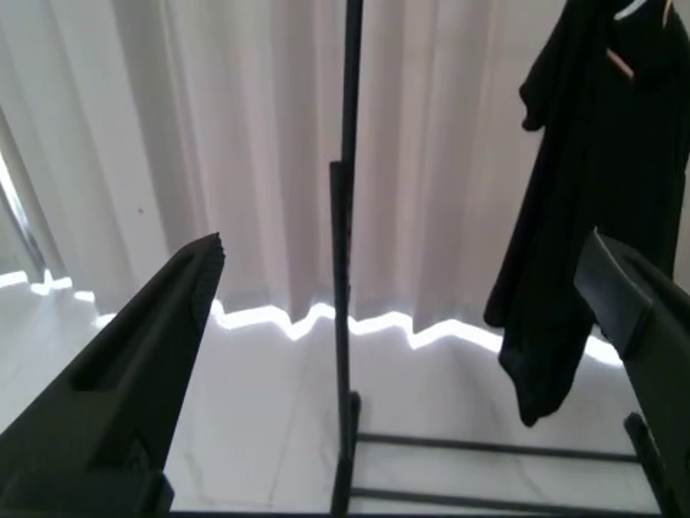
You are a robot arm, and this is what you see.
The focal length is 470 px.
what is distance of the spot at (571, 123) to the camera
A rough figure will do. 23 in
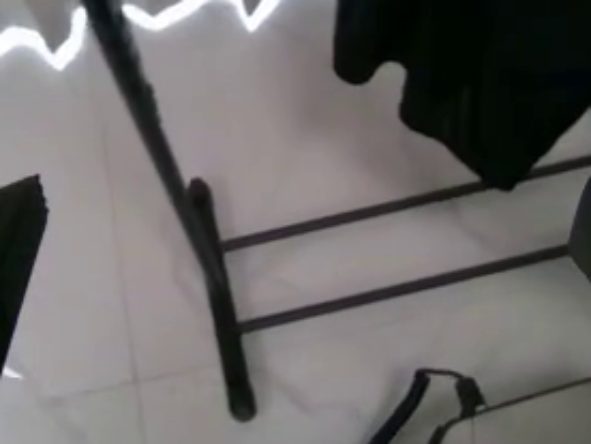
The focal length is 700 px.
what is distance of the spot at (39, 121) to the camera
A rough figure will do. 49 in
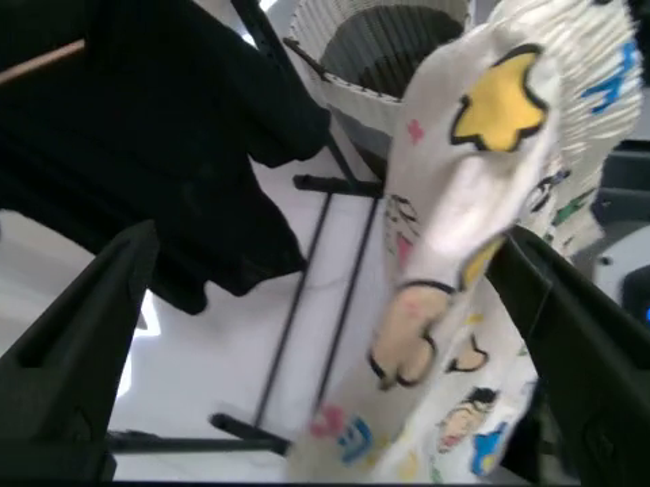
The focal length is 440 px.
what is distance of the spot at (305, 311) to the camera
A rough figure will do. 47 in
